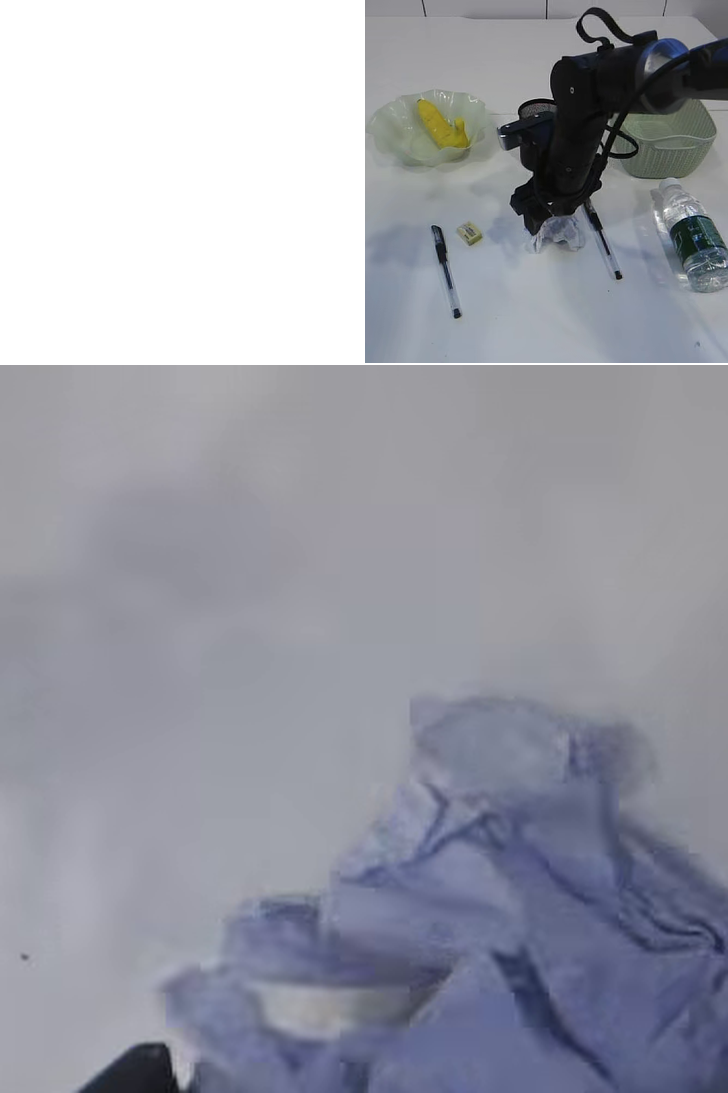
depth at the paper seen at x=524, y=1022: 11 centimeters
horizontal and vertical end effector correction for the paper seen at x=524, y=1022: right: 1 centimeter; up: 1 centimeter
